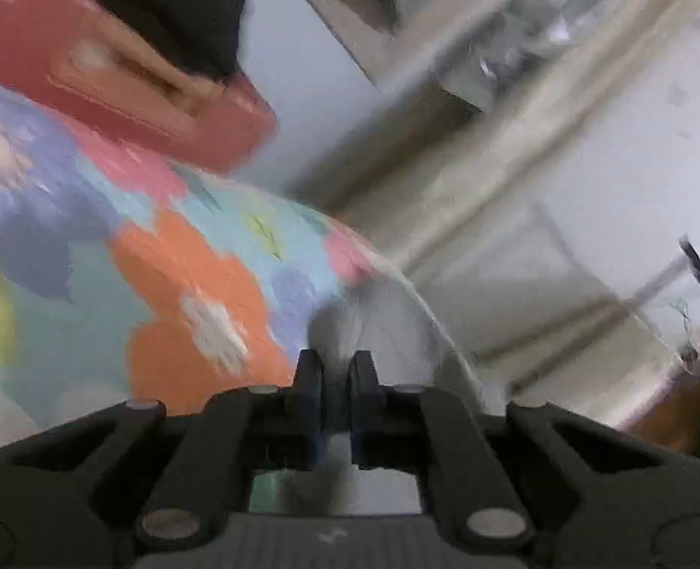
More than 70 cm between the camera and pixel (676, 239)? yep
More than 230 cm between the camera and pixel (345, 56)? nope
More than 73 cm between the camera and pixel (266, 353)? nope
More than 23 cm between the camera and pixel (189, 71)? yep
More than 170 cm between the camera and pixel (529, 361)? nope
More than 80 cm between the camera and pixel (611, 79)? yep
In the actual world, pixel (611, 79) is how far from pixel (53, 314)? 125.4 cm
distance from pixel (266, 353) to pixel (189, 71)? 23.7 cm
